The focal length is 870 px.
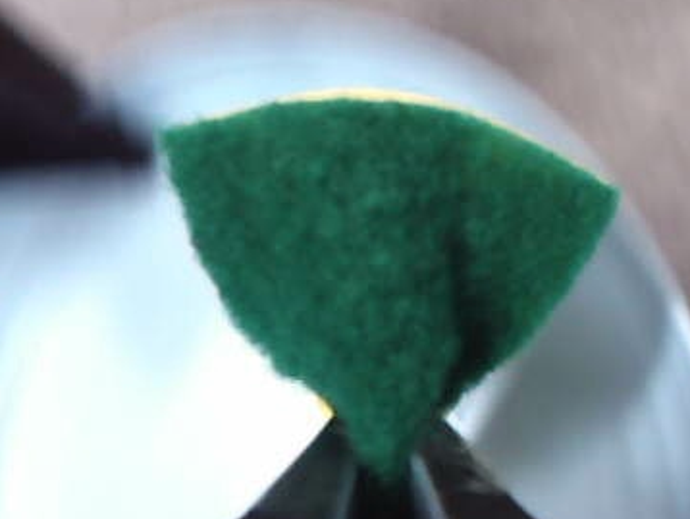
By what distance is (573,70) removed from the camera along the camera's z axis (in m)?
0.381

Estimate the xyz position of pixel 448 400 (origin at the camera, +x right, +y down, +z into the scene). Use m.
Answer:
(0.014, 0.019, 0.114)

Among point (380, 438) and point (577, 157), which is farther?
point (577, 157)

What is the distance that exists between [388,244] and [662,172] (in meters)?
0.271

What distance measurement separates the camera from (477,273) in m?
0.114

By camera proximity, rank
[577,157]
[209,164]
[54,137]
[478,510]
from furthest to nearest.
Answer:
[577,157], [54,137], [209,164], [478,510]

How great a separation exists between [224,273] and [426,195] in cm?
2.9

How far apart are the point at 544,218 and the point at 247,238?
40 mm

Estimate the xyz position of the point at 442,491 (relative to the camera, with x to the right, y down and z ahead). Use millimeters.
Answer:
(11, 27, 100)

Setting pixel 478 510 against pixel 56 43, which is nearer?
pixel 478 510

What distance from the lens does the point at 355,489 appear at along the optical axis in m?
0.105

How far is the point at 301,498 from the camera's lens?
3.89 inches

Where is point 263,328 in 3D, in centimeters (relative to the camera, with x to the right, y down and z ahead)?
(-1.1, 0.9, 11.6)

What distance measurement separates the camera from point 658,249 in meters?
0.333

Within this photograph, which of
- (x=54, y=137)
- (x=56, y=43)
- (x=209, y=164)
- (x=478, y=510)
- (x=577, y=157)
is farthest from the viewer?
(x=56, y=43)

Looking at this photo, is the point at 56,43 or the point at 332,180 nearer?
the point at 332,180

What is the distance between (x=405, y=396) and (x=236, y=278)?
2.7 cm

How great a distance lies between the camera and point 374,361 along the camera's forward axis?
0.111 metres

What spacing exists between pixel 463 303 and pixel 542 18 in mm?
316

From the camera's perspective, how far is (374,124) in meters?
0.114

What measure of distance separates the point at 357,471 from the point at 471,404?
0.208 metres

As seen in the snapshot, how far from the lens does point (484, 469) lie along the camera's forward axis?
0.355 feet

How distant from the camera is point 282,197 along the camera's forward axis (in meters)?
0.114
